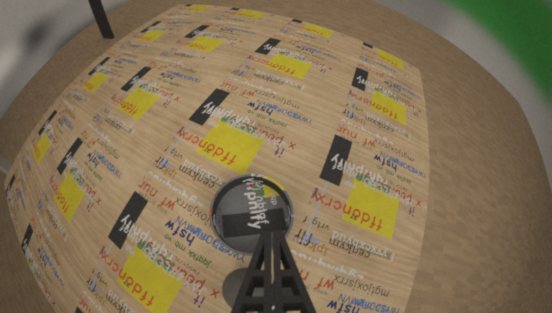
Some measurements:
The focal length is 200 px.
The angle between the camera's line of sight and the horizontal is 60 deg.
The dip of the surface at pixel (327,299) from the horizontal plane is 0 deg.
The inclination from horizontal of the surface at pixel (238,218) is 0 deg.
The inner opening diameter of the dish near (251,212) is 0.077 m.
